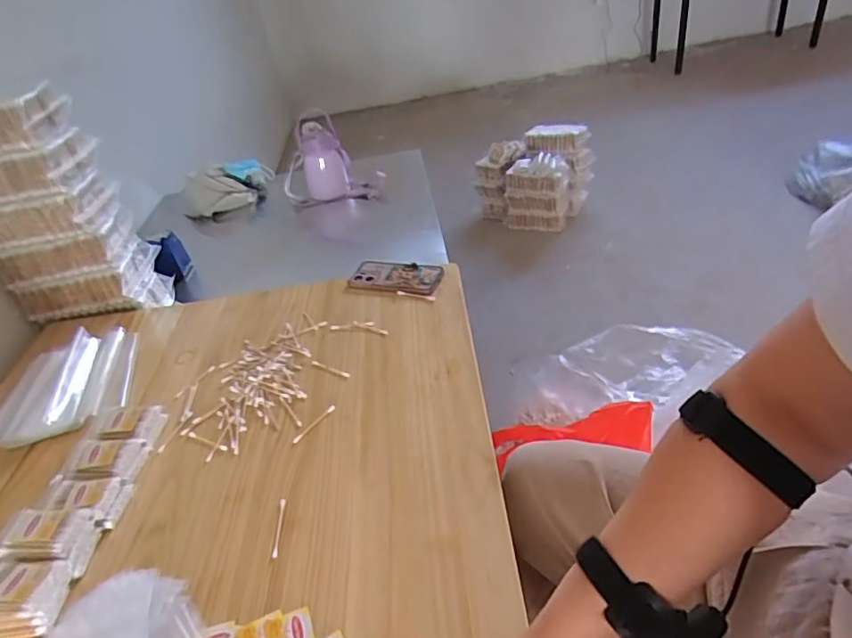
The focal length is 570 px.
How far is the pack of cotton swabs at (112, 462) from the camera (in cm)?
72.2
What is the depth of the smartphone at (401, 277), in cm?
100.4
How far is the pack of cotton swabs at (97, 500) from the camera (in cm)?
68.2
